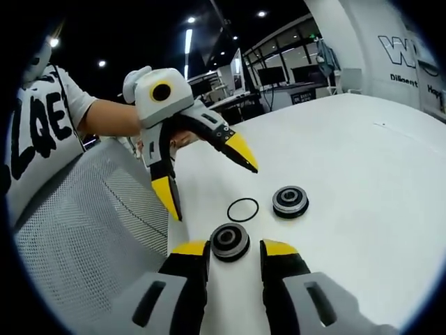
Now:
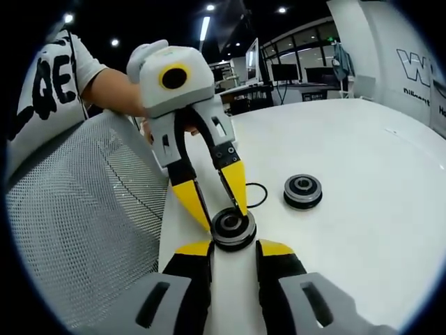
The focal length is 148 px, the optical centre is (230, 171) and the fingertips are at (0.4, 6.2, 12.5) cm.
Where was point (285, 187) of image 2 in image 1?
[273, 201]
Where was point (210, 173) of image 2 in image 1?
[204, 190]
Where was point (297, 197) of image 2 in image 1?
[284, 209]
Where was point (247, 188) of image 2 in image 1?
[239, 203]
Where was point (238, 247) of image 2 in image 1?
[235, 257]
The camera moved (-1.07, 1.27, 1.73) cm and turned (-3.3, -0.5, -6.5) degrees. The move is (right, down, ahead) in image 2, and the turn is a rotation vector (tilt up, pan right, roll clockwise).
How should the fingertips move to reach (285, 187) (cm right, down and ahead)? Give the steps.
In image 1: (273, 201)
Lens distortion: too large to triangulate
Estimated depth ≈ 15.1 cm
Right of the camera ≈ 5.9 cm
Down from the camera ≈ 1.7 cm
Offset = (right, down, depth) − fingertips = (5.9, 1.7, 15.1) − (0.4, 6.2, 12.5) = (5.5, -4.5, 2.6) cm
Between the fingers? no
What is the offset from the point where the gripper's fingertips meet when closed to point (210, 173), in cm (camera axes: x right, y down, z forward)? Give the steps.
In image 1: (204, 190)
Lens distortion: small
Corrected for the turn = (204, 190) rotated by (3.3, 0.5, 6.5) degrees = (204, 178)
Shift in x = 204 − 210 = -6 px, too small to triangulate
Estimated depth ≈ 24.5 cm
Right of the camera = (x − centre x) × depth ÷ focal length = (210 − 230) × 24.5 ÷ 148 = -3.3 cm
Down from the camera = (y − centre y) × depth ÷ focal length = (173 − 171) × 24.5 ÷ 148 = 0.3 cm
Offset = (right, down, depth) − fingertips = (-3.3, 0.3, 24.5) − (0.4, 6.2, 12.5) = (-3.7, -5.9, 12.0) cm
Between the fingers? no
